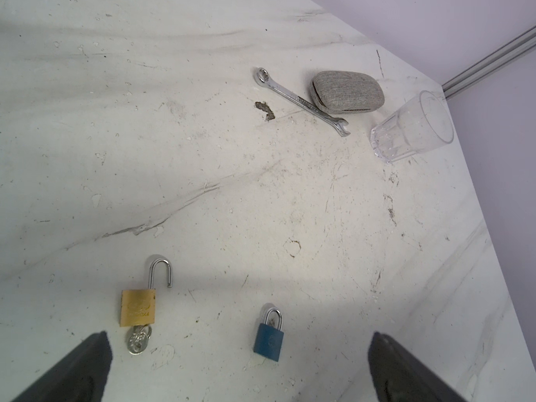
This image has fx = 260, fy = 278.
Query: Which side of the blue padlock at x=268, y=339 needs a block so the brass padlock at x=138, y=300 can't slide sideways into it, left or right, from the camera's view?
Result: left
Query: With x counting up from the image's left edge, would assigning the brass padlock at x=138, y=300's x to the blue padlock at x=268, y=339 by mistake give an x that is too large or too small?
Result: too small
